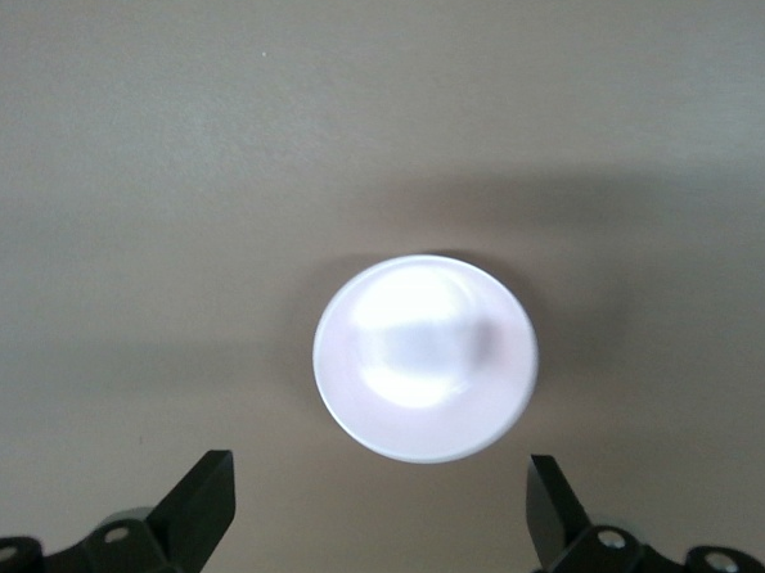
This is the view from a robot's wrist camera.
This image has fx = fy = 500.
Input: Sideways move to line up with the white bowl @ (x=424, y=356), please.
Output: For the white bowl: 17 mm right.
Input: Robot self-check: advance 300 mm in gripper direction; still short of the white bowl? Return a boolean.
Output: False
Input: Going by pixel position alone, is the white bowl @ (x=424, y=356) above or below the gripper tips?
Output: In the photo, the white bowl @ (x=424, y=356) is above the gripper tips.
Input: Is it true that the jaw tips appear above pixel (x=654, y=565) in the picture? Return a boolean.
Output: True.
